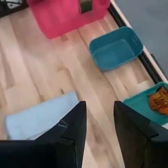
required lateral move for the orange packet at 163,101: right
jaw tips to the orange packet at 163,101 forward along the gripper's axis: 0.254 m
